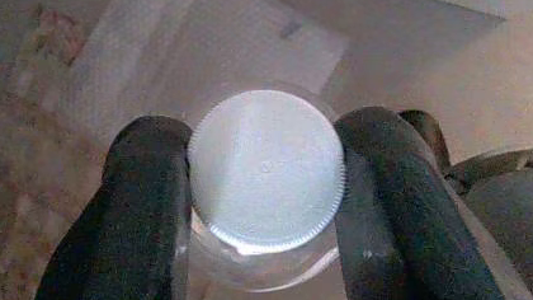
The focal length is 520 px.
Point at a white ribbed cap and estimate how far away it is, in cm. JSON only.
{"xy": [267, 164], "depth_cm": 8.9}
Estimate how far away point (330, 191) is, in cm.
8.7
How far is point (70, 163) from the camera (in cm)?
70.6
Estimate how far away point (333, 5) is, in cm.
59.7
